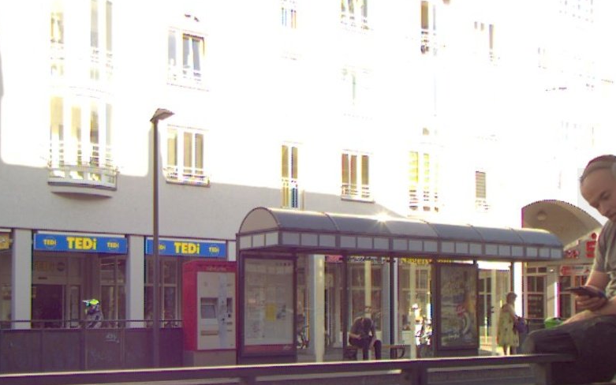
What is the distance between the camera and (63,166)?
20.0 meters

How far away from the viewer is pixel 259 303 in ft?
48.5

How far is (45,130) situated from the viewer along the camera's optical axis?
20036 mm

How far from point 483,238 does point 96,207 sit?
10.1 m

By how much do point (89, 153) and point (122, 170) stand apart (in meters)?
1.41

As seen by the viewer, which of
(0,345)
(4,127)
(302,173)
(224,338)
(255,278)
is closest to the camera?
(0,345)

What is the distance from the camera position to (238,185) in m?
23.7

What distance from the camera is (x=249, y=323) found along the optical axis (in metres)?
14.6

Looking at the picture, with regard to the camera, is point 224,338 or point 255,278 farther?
point 255,278

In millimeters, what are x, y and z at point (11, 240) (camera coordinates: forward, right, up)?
(18988, -7545, -1122)

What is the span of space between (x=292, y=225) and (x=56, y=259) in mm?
12001

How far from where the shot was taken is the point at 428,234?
1601 centimetres

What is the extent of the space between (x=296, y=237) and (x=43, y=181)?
8.89m

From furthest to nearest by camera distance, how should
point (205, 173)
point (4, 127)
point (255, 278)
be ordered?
point (205, 173)
point (4, 127)
point (255, 278)

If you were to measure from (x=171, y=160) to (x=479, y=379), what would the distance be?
11288mm

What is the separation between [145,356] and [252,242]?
2781mm

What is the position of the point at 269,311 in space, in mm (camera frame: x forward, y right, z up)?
(14936, -752, -2195)

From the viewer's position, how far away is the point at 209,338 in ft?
44.9

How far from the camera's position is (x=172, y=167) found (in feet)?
73.0

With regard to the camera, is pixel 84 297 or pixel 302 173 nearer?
pixel 84 297

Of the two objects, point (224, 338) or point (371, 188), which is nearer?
point (224, 338)

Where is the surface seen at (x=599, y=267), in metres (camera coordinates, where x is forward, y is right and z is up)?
(3.82, 1.33, -0.34)

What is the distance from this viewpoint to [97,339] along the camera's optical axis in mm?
12769
